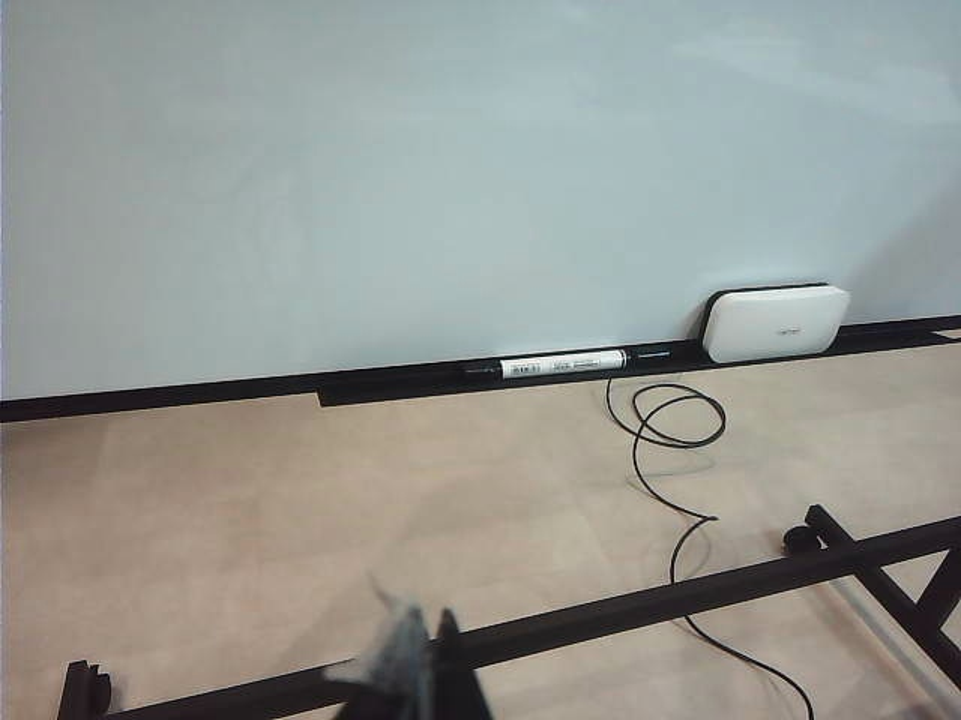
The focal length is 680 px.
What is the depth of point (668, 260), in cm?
53.8
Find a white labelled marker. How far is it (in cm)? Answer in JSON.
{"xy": [563, 363], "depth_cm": 54.3}
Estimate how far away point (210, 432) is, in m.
1.483
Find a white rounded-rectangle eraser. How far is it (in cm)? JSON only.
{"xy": [775, 321], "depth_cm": 56.7}
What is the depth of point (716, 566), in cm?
127.2
